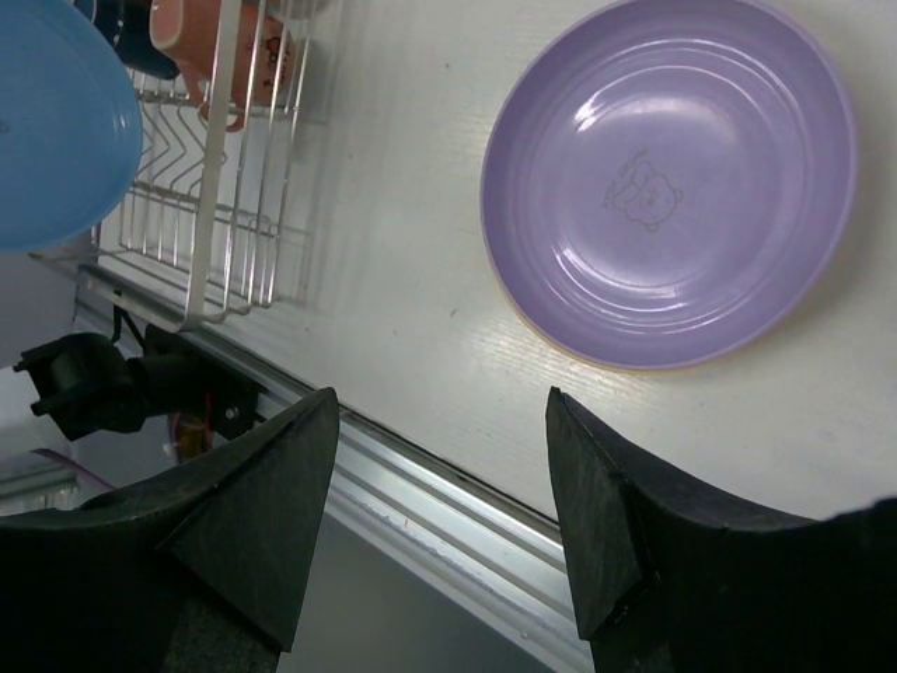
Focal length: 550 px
- Was the camera aimed too far right to have the pinkish mug centred?
- Yes.
- Measuring sideways from the pinkish mug, which edge of the frame, left or right, could a ruler reach in the shortest distance?
- Left.
